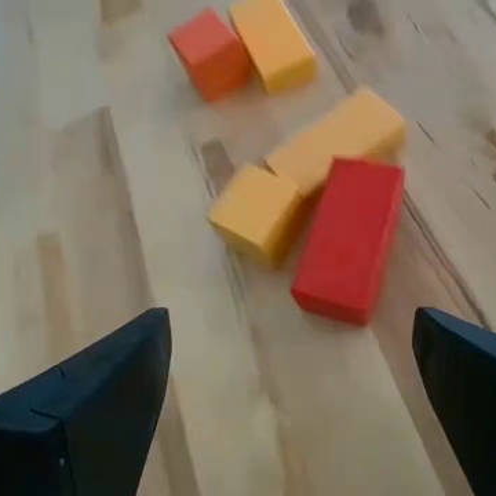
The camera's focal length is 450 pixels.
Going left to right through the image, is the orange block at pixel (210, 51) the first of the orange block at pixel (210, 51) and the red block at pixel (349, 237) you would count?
yes

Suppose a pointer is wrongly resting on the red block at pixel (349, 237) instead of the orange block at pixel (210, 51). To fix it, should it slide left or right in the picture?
left

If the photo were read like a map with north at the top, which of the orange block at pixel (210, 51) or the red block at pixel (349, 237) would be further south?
the red block

